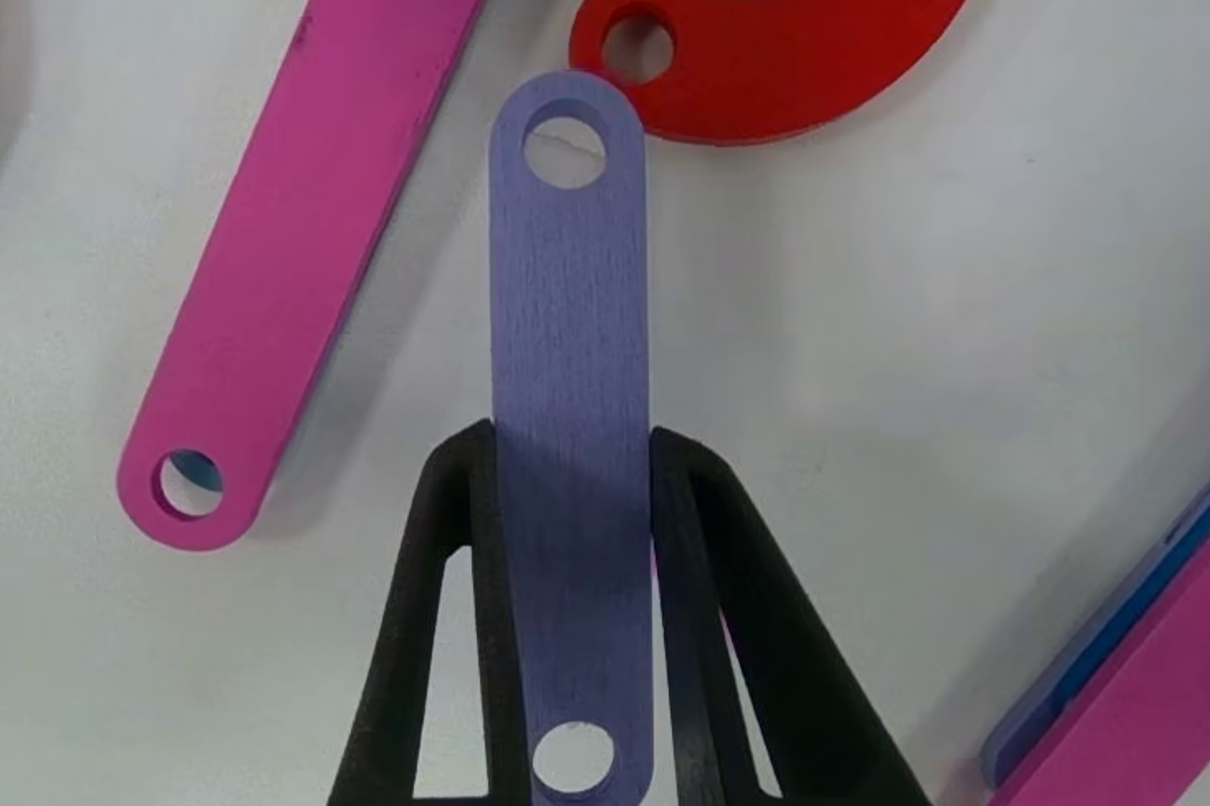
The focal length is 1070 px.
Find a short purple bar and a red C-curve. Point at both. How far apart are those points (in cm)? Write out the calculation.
Short purple bar: pixel (570, 308), depth ≈ 12.3 cm
Red C-curve: pixel (801, 43), depth ≈ 13.8 cm
Gap across the image ≈ 4.9 cm
Depth gap = 13.8 - 12.3 = 1.5 cm
Straight-line distance = √(gap across the image² + depth gap²) = √(4.9² + 1.5²) = 5.1 cm
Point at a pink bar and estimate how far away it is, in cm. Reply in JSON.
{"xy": [321, 209], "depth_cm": 13.7}
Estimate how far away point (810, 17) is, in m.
0.138
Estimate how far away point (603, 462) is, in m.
0.126
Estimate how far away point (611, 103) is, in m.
0.120
